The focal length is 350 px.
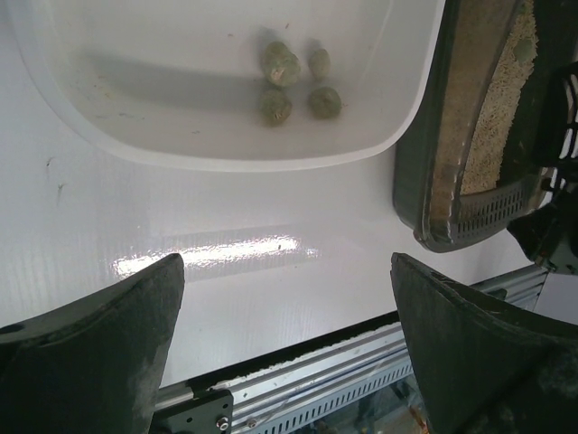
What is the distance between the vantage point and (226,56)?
0.888 feet

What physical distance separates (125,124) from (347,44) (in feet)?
0.69

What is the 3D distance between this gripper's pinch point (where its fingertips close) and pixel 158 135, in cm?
13.9

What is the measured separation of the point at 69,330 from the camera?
0.245ft

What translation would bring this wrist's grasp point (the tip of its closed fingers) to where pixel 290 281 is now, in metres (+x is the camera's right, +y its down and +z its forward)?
(0.001, 0.052, 0.240)

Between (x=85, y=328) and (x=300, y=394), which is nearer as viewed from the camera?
(x=85, y=328)

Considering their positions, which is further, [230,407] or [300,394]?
[300,394]

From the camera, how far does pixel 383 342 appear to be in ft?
1.76

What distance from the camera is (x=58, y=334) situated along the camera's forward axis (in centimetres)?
7.1

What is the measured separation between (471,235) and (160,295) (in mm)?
407

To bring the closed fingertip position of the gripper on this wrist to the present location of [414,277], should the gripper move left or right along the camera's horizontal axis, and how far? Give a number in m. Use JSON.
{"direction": "right", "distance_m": 0.044}

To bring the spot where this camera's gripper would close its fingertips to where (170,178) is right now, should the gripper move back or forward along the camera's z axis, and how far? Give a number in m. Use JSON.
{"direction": "forward", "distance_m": 0.131}

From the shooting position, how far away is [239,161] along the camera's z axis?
22.3 centimetres

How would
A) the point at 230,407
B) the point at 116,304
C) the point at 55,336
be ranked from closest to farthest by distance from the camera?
the point at 55,336 < the point at 116,304 < the point at 230,407

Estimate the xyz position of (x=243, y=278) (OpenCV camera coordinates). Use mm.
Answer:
(-49, 61, 354)

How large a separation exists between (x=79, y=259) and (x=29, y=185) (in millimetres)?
63

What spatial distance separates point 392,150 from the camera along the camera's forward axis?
41.1cm

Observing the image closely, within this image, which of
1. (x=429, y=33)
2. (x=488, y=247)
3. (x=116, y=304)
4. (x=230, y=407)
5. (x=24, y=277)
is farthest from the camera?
(x=488, y=247)

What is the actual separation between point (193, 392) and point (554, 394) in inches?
14.80

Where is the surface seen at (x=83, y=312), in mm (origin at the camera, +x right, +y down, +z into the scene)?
(-52, 24, 87)

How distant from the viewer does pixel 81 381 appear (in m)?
0.08

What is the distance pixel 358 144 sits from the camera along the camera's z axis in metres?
0.29

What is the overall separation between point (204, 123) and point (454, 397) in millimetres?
245

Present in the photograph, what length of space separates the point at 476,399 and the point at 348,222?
0.33 m

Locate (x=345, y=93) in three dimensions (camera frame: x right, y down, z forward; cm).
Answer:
(5.1, -11.7, 33.0)

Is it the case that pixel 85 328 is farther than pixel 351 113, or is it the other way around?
pixel 351 113

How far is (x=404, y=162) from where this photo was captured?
39.8 centimetres
